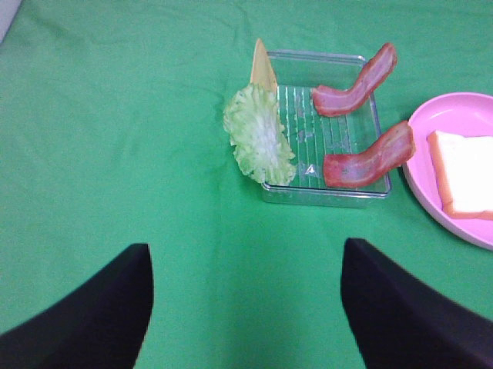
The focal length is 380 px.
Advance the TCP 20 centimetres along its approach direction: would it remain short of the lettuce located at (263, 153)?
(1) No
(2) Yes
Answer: (2) Yes
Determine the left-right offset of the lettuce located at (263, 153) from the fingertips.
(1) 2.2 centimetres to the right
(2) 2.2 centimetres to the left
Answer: (1) 2.2 centimetres to the right
